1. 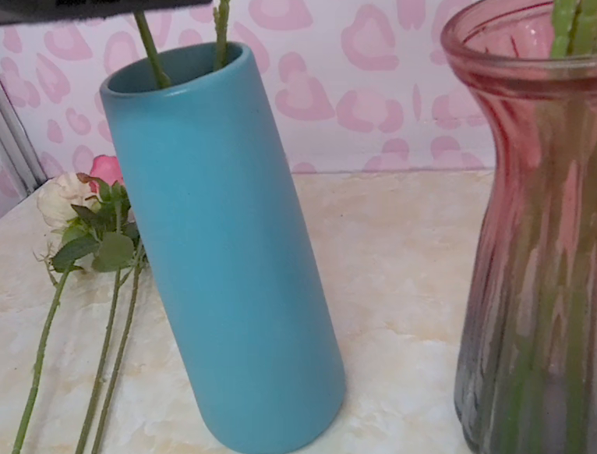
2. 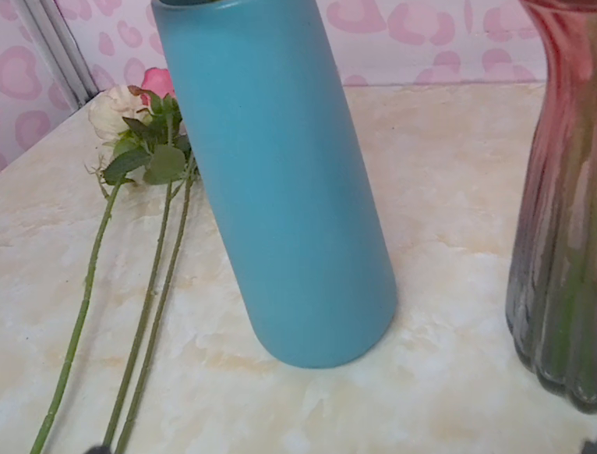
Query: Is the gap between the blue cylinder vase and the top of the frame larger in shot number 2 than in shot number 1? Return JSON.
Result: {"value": "no"}
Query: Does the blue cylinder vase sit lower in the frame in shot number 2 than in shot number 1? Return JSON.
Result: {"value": "no"}
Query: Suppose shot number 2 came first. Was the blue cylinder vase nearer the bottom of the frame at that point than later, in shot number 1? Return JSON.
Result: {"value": "no"}
